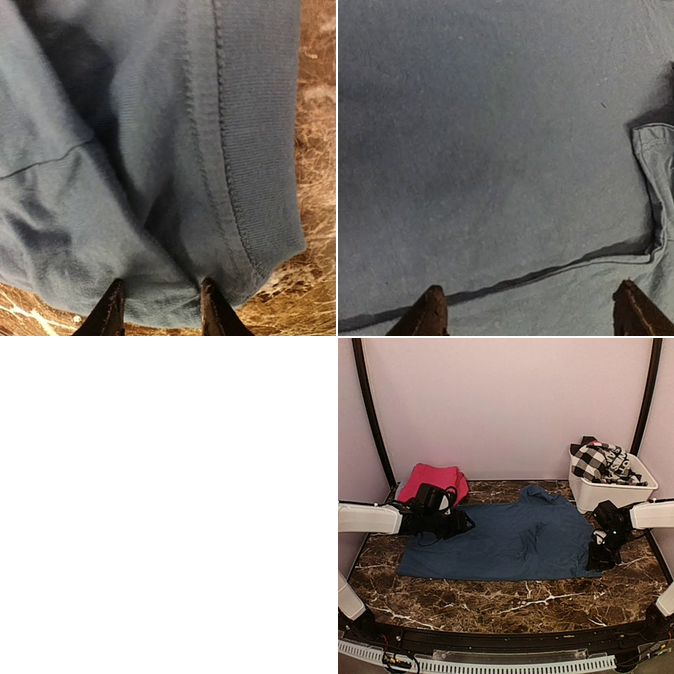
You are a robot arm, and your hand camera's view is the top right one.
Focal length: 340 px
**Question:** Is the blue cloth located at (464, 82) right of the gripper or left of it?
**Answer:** Left

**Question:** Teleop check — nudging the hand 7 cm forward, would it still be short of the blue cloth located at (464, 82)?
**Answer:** Yep

